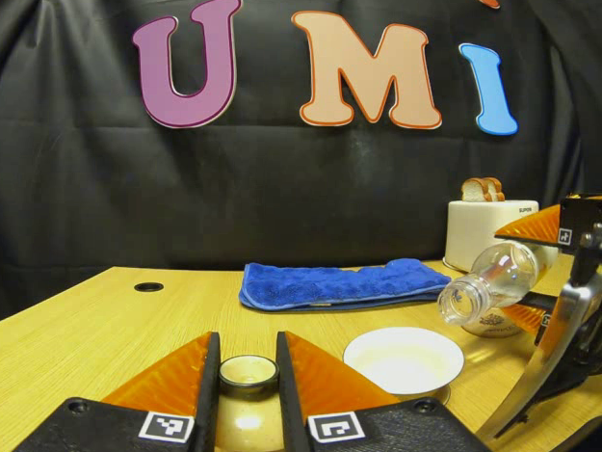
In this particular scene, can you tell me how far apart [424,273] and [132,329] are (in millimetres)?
442

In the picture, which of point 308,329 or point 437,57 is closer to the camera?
point 308,329

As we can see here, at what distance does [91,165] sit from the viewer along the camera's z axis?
522 mm

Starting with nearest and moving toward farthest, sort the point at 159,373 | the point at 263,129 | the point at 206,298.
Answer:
the point at 159,373, the point at 206,298, the point at 263,129

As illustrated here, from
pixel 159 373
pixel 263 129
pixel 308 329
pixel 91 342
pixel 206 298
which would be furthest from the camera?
pixel 263 129

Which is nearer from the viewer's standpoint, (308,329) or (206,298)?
(308,329)

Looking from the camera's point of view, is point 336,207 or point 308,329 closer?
point 308,329

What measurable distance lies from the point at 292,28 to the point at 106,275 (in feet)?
2.360

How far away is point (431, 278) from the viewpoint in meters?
0.449

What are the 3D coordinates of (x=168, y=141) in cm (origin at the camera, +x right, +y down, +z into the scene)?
(-26.7, -19.6, 56.2)

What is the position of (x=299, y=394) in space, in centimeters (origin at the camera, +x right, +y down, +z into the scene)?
(0.2, 6.9, 9.6)

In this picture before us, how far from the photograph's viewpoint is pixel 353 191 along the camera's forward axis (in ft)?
2.066

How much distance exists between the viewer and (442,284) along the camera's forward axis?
1.380 ft

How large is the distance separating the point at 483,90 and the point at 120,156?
2.974 feet

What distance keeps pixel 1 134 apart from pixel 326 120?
2.280ft

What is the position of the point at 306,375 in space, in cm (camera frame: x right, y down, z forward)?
(0.5, 6.8, 11.2)

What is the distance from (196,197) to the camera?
590 millimetres

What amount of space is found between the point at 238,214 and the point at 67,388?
1.590 ft

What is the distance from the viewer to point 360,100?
598 mm

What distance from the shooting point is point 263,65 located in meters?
0.557

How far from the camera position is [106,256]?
568mm

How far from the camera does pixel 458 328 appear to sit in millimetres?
322

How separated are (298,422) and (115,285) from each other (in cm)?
50.3
